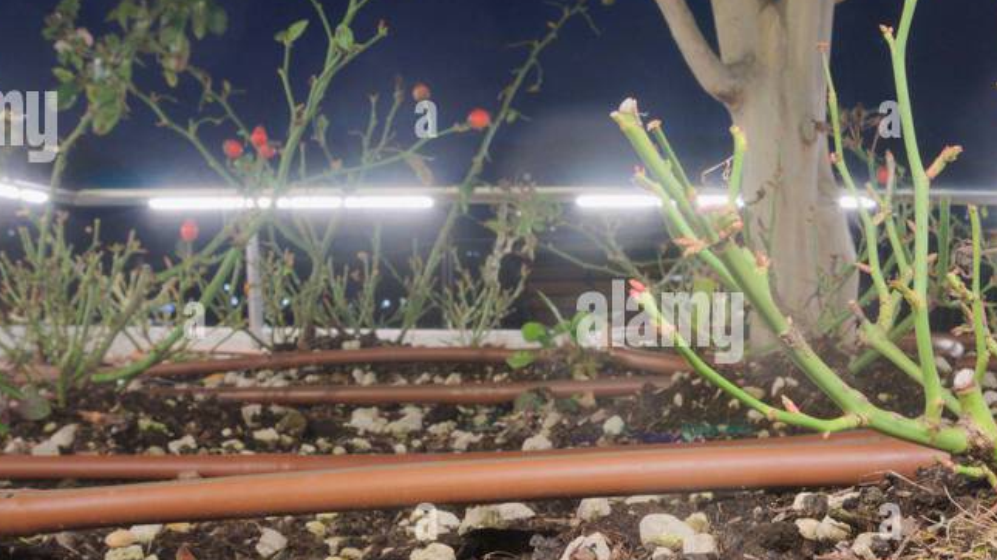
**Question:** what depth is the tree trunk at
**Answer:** 4.8ft.

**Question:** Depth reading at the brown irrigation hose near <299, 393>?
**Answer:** 4.8ft.

